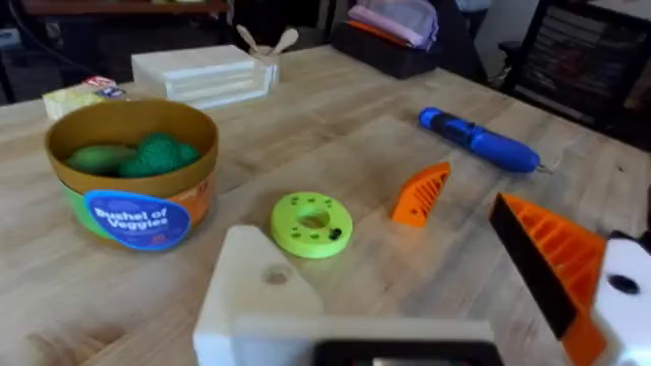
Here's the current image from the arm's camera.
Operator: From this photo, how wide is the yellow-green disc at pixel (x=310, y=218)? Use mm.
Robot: About 86 millimeters across.
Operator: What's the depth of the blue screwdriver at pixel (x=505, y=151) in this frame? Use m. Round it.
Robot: 0.58 meters or so.
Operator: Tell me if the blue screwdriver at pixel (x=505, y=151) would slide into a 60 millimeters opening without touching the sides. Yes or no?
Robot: Yes
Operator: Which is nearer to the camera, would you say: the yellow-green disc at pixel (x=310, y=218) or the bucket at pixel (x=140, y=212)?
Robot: Should be the bucket.
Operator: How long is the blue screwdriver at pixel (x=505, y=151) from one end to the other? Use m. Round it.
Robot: around 0.23 meters
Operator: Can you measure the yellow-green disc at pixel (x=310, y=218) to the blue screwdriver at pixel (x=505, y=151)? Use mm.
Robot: ~351 millimeters
